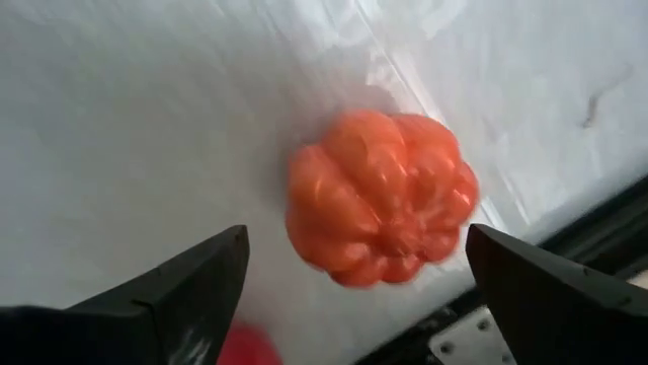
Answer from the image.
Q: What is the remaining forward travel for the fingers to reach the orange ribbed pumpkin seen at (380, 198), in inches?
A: In the pointing direction, the distance still to close between the jaws and the orange ribbed pumpkin seen at (380, 198) is 0.3in.
